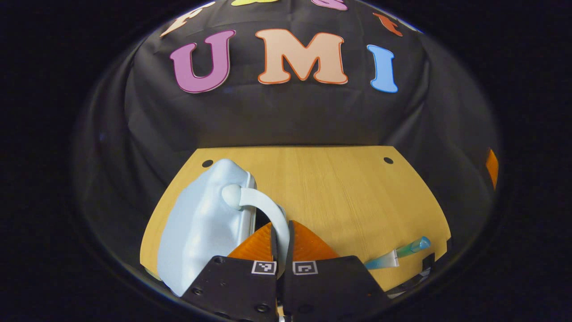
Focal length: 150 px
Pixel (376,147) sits 656 mm from the camera.
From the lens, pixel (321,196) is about 432 mm away.
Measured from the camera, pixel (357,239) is 300 mm away.
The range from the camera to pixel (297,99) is 499 mm.
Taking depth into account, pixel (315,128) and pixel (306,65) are 309 mm apart.
